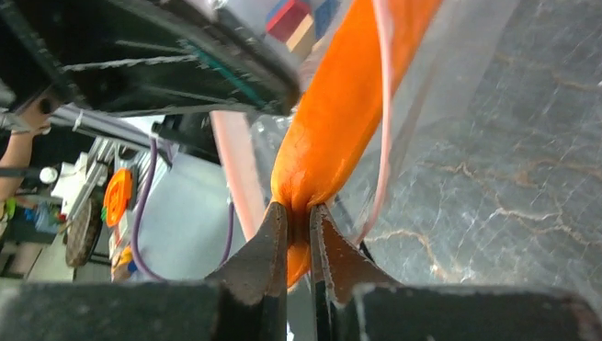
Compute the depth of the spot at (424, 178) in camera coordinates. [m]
It's 0.336 m away.

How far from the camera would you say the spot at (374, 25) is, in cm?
The spot at (374, 25) sits about 13.4 cm away.

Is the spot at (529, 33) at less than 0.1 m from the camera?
no

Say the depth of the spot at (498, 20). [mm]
About 324 mm from the camera.

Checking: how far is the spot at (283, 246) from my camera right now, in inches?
Approximately 4.1 in.

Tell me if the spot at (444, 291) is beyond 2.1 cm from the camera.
yes

